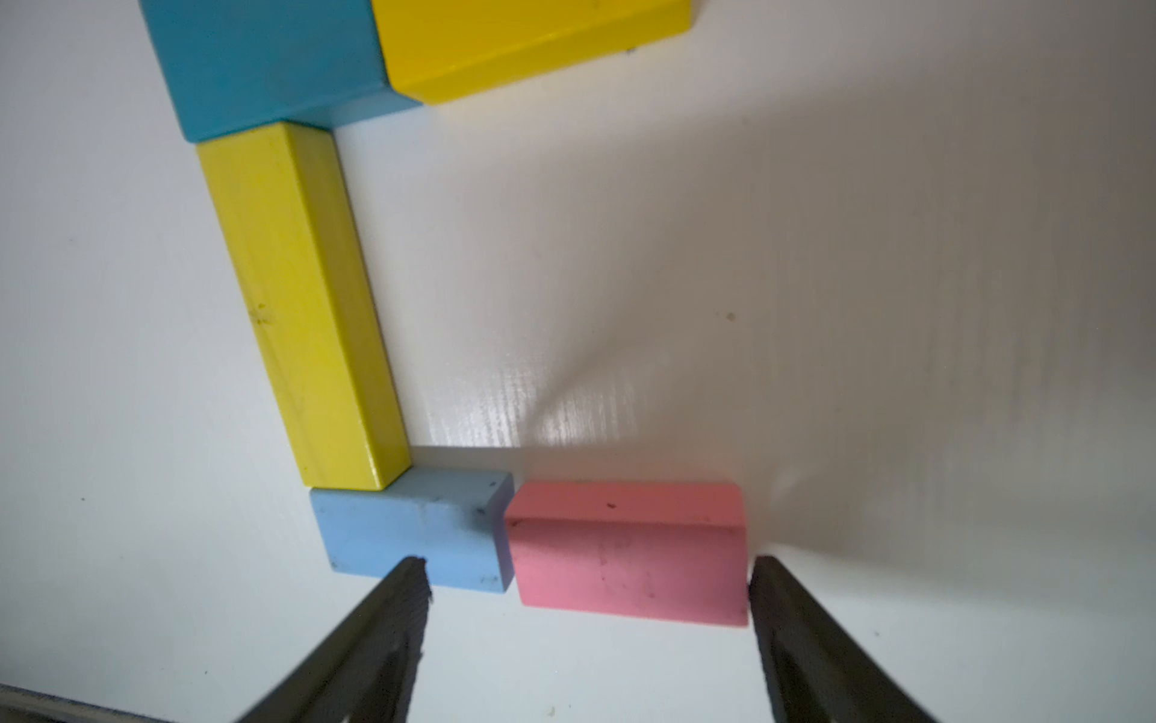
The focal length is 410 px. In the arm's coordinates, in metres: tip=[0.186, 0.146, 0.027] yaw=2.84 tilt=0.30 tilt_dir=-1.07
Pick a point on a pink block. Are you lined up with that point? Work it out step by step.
Pink block: pixel (620, 548)
Going straight down, the gripper lands at: (590, 562)
Offset right in the picture ≈ 0.007 m
Offset up in the picture ≈ 0.005 m
Picture right, in the arm's axes = (cos(yaw), sin(yaw)) = (cos(2.84), sin(2.84)) = (-0.955, 0.297)
Picture up, in the arm's axes = (-sin(yaw), cos(yaw)) = (-0.297, -0.955)
Move = offset right × picture right + offset up × picture up = 0.007 × (-0.955, 0.297) + 0.005 × (-0.297, -0.955) = (-0.008, -0.003) m
New position = tip + move = (0.186, 0.146) + (-0.008, -0.003) = (0.178, 0.143) m
Length of the move = √((-0.008)² + (-0.003)²) = 0.009 m
Lined up (within 0.02 m)? 0.009 < 0.02, so yes
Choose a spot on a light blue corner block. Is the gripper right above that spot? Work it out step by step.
Light blue corner block: pixel (435, 516)
Going straight down, the gripper lands at: (590, 562)
Offset right in the picture ≈ -0.044 m
Offset up in the picture ≈ 0.005 m
Picture right, in the arm's axes = (cos(yaw), sin(yaw)) = (cos(2.84), sin(2.84)) = (-0.955, 0.297)
Picture up, in the arm's axes = (-sin(yaw), cos(yaw)) = (-0.297, -0.955)
Move = offset right × picture right + offset up × picture up = -0.044 × (-0.955, 0.297) + 0.005 × (-0.297, -0.955) = (0.041, -0.018) m
New position = tip + move = (0.186, 0.146) + (0.041, -0.018) = (0.227, 0.128) m
Length of the move = √(0.041² + (-0.018)²) = 0.045 m
Lined up (within 0.02 m)? 0.045 ≥ 0.02, so no
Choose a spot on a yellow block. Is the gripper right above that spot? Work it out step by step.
Yellow block: pixel (271, 167)
Going straight down, the gripper lands at: (590, 562)
Offset right in the picture ≈ -0.079 m
Offset up in the picture ≈ 0.089 m
Picture right, in the arm's axes = (cos(yaw), sin(yaw)) = (cos(2.84), sin(2.84)) = (-0.955, 0.297)
Picture up, in the arm's axes = (-sin(yaw), cos(yaw)) = (-0.297, -0.955)
Move = offset right × picture right + offset up × picture up = -0.079 × (-0.955, 0.297) + 0.089 × (-0.297, -0.955) = (0.049, -0.108) m
New position = tip + move = (0.186, 0.146) + (0.049, -0.108) = (0.235, 0.038) m
Length of the move = √(0.049² + (-0.108)²) = 0.119 m
Lined up (within 0.02 m)? 0.119 ≥ 0.02, so no
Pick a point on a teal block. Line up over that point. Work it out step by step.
Teal block: pixel (259, 61)
Going straight down, the gripper lands at: (590, 562)
Offset right in the picture ≈ -0.077 m
Offset up in the picture ≈ 0.109 m
Picture right, in the arm's axes = (cos(yaw), sin(yaw)) = (cos(2.84), sin(2.84)) = (-0.955, 0.297)
Picture up, in the arm's axes = (-sin(yaw), cos(yaw)) = (-0.297, -0.955)
Move = offset right × picture right + offset up × picture up = -0.077 × (-0.955, 0.297) + 0.109 × (-0.297, -0.955) = (0.041, -0.127) m
New position = tip + move = (0.186, 0.146) + (0.041, -0.127) = (0.227, 0.019) m
Length of the move = √(0.041² + (-0.127)²) = 0.133 m
Lined up before the move (within 0.02 m)? 0.133 ≥ 0.02, so no
